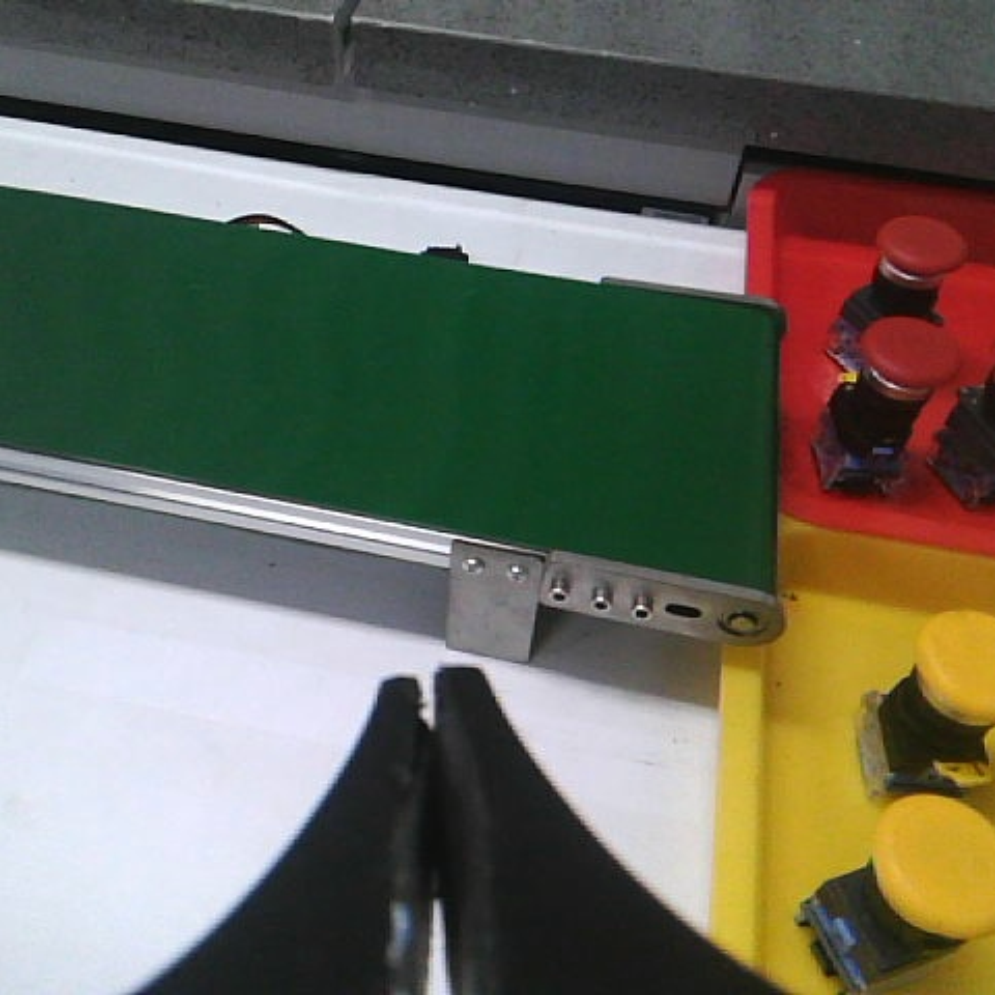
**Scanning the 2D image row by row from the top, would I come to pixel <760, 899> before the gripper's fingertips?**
no

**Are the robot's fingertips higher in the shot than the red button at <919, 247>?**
no

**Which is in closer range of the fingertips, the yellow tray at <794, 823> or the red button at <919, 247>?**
yellow tray

